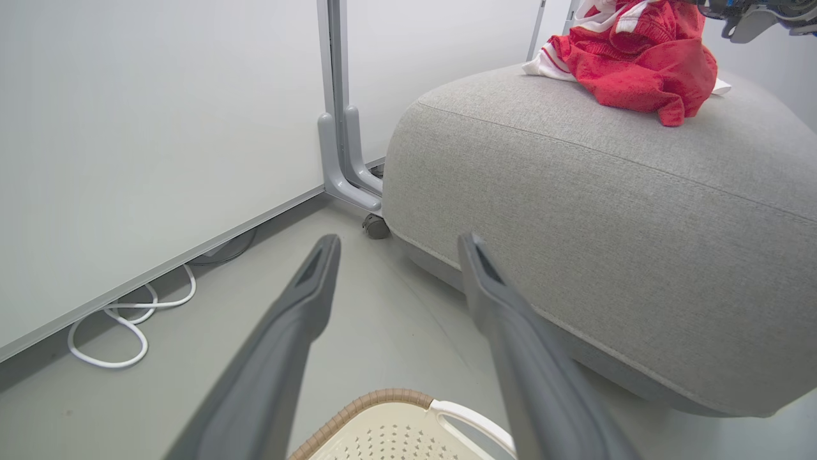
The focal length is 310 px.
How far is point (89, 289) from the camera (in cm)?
43.0
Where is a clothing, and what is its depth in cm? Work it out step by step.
Location: (637, 57)
Edges: (570, 28), (716, 77)
Span in pixels = sqrt((716 - 570)^2 + (77 - 28)^2) = 154 px
True span: about 18.4 cm
Distance = focal length * true span / span in pixels = 310 * 18.4 / 154 = 37.0 cm
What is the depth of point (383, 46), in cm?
71.8
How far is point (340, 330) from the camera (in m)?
0.52
